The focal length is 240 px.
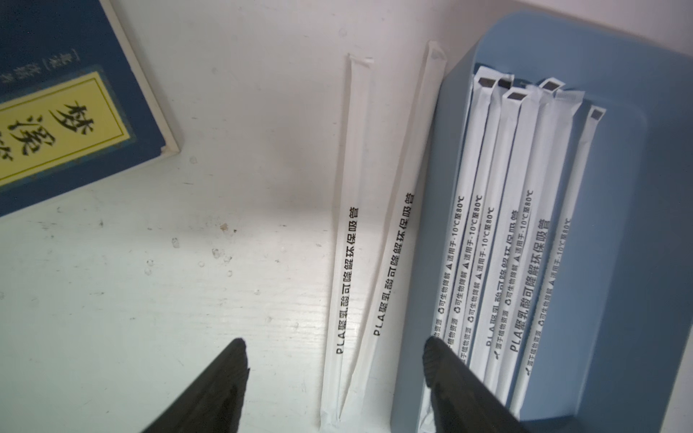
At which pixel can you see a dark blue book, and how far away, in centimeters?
(56,112), 11.2 centimeters

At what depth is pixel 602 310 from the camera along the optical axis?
0.193 meters

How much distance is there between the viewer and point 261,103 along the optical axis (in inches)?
5.30

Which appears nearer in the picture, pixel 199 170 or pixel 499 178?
pixel 199 170

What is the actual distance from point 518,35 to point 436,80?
42 millimetres

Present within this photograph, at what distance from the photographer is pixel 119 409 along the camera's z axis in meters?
0.144

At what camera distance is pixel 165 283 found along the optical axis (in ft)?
0.455

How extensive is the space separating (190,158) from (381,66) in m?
0.119

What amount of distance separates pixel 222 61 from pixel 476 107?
0.499 feet

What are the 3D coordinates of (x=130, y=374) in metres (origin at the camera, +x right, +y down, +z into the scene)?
(-0.125, 0.088, 0.142)

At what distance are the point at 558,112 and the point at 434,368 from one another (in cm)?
17.3

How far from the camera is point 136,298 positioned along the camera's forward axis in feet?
0.450

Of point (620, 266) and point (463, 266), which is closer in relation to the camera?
point (463, 266)

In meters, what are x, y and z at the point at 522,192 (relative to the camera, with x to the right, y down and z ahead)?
(0.122, -0.014, 0.165)

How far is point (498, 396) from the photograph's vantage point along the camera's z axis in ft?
0.605

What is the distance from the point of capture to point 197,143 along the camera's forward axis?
132 mm

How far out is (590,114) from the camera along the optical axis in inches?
6.52
